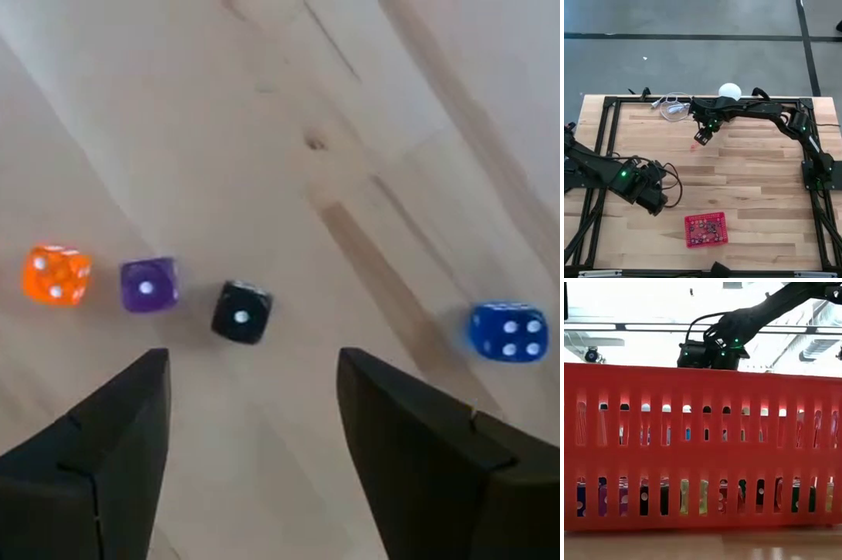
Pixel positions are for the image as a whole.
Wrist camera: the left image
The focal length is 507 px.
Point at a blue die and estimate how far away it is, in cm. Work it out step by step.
Pixel: (507, 333)
Opposite edges: (506, 302), (506, 361)
Span in the image = 361 - 302 = 59 px
Actual span ~ 1.6 cm
Depth = focal length * actual span / span in the image = 507 * 1.6 / 59 = 13.7 cm
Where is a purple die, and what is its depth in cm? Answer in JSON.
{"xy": [146, 287], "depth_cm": 13.1}
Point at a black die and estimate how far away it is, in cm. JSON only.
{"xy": [241, 312], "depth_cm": 13.2}
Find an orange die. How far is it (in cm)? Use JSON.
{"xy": [56, 276], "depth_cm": 13.2}
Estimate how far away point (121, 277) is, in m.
0.135
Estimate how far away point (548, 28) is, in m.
0.131
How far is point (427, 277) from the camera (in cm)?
13.9
